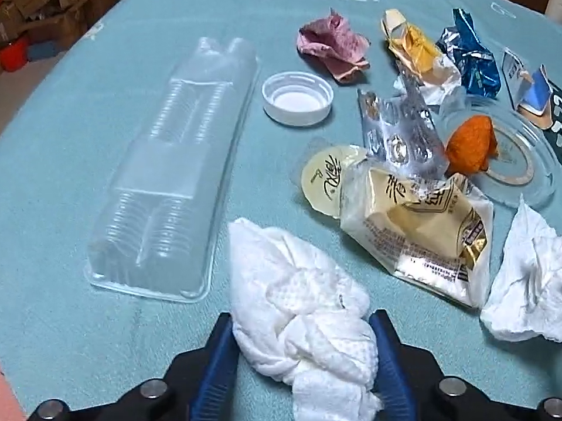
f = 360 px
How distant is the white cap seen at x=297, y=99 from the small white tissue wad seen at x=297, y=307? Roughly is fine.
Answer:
~13 cm
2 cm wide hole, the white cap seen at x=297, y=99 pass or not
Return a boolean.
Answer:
false
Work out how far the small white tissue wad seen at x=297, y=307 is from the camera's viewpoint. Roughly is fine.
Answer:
~11 cm
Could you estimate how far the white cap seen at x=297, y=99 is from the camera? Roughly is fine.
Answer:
~19 cm
